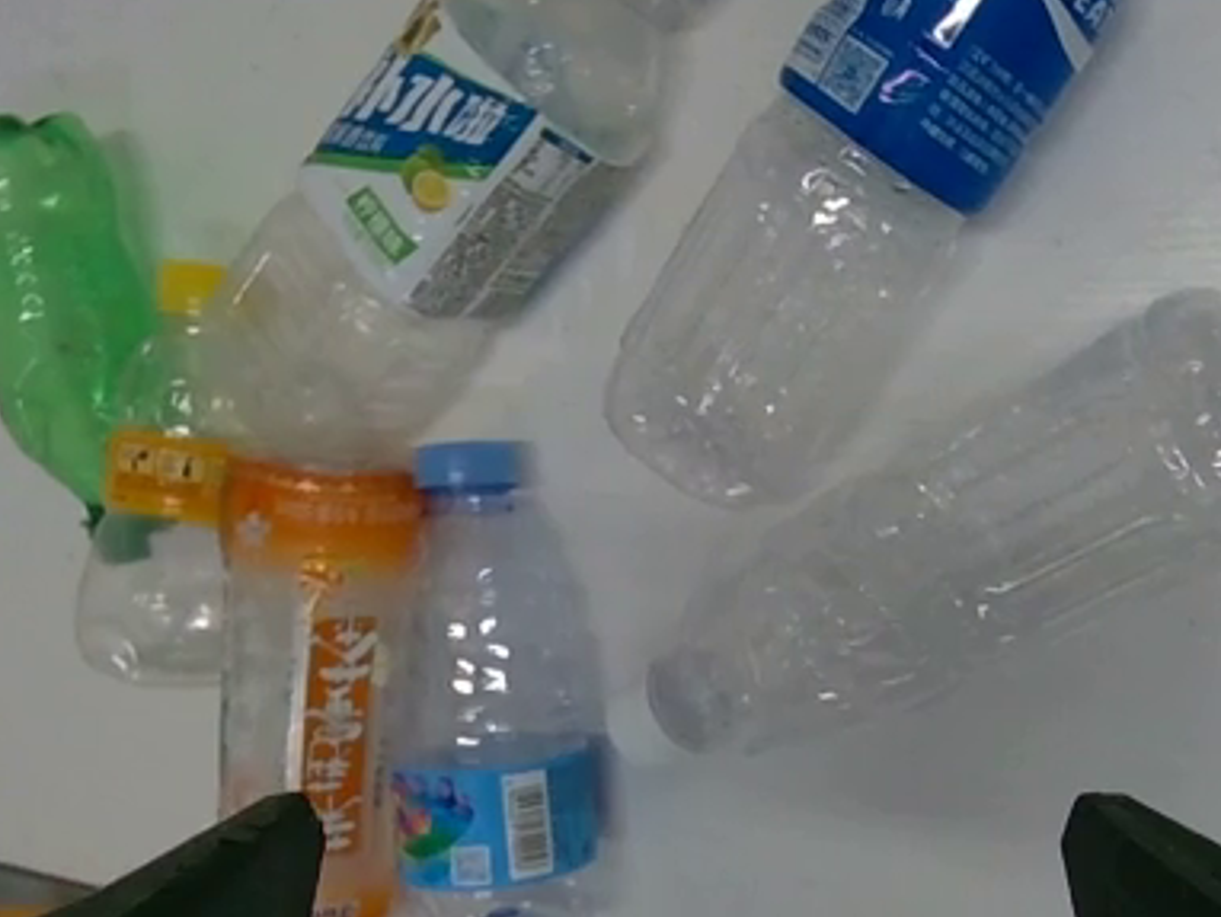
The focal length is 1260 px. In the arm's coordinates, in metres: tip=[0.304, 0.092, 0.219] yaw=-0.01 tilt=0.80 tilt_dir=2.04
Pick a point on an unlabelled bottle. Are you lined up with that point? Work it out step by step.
Unlabelled bottle: at (1008, 522)
Where the gripper would land if lowered vertically: (1048, 593)
Gap right in the picture ≈ -0.012 m
Gap up in the picture ≈ 0.020 m
Picture right, in the arm's axes = (cos(yaw), sin(yaw)) = (cos(-0.01), sin(-0.01)) = (1.000, -0.010)
Picture up, in the arm's axes = (-sin(yaw), cos(yaw)) = (0.010, 1.000)
Move = gap right × picture right + gap up × picture up = -0.012 × (1.000, -0.010) + 0.020 × (0.010, 1.000) = (-0.012, 0.020) m
New position = tip + move = (0.304, 0.092) + (-0.012, 0.020) = (0.292, 0.112) m
Distance to move = √((-0.012)² + 0.020²) = 0.023 m
Lined up (within 0.02 m)? 0.023 ≥ 0.02, so no
